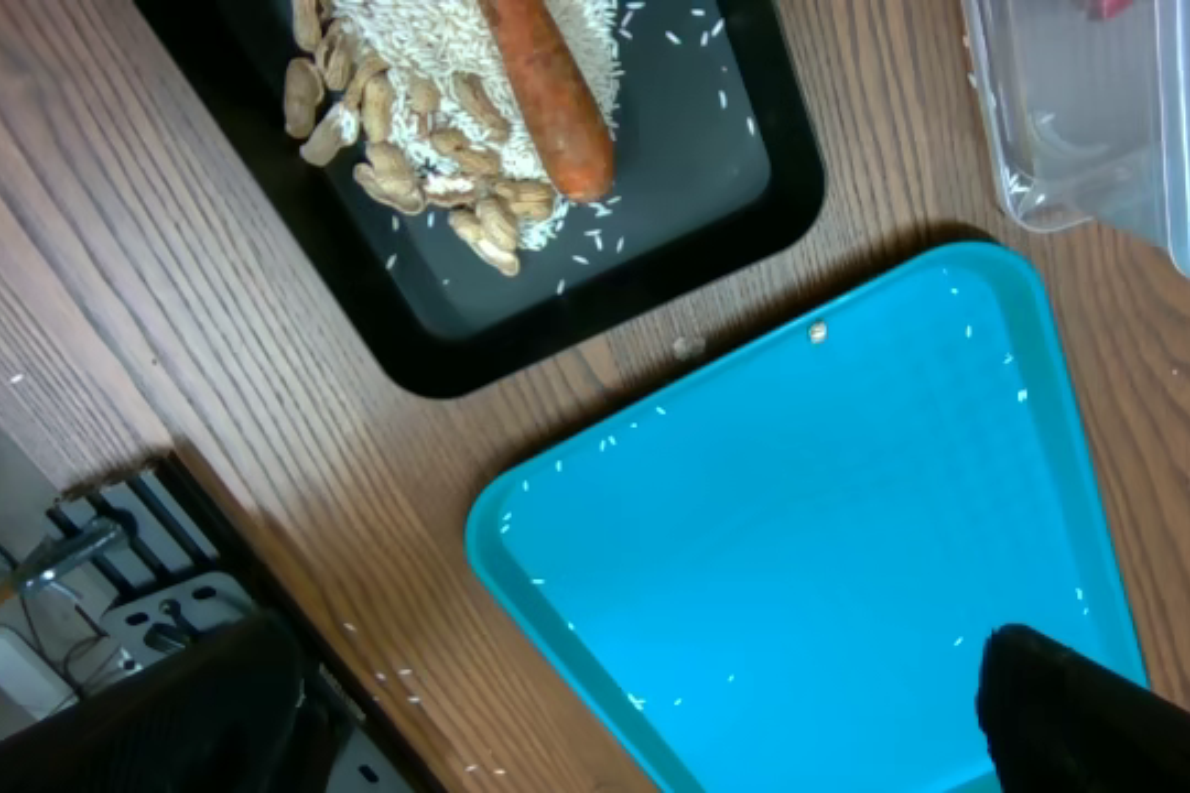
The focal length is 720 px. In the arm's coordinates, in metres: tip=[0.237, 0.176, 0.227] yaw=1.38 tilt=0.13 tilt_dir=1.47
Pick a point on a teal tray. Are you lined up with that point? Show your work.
Teal tray: pixel (759, 553)
Going straight down, the gripper lands at: (566, 244)
Error right in the image ≈ 0.098 m
Error up in the image ≈ -0.171 m
Image right, in the arm's axes = (cos(yaw), sin(yaw)) = (cos(1.38), sin(1.38)) = (0.190, 0.982)
Image up, in the arm's axes = (-sin(yaw), cos(yaw)) = (-0.982, 0.190)
Move = error right × image right + error up × image up = 0.098 × (0.190, 0.982) + (-0.171) × (-0.982, 0.190) = (0.187, 0.064) m
Target = tip + move = (0.237, 0.176) + (0.187, 0.064) = (0.424, 0.240) m
Length of the move = √(0.187² + 0.064²) = 0.198 m
Lined up (within 0.02 m)? 0.198 ≥ 0.02, so no
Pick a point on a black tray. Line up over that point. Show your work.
Black tray: pixel (719, 186)
Going straight down, the gripper lands at: (566, 244)
Error right in the image ≈ 0.064 m
Error up in the image ≈ 0.024 m
Image right, in the arm's axes = (cos(yaw), sin(yaw)) = (cos(1.38), sin(1.38)) = (0.190, 0.982)
Image up, in the arm's axes = (-sin(yaw), cos(yaw)) = (-0.982, 0.190)
Move = error right × image right + error up × image up = 0.064 × (0.190, 0.982) + 0.024 × (-0.982, 0.190) = (-0.011, 0.067) m
Target = tip + move = (0.237, 0.176) + (-0.011, 0.067) = (0.226, 0.243) m
Length of the move = √((-0.011)² + 0.067²) = 0.068 m
Lined up already (within 0.02 m)? 0.068 ≥ 0.02, so no
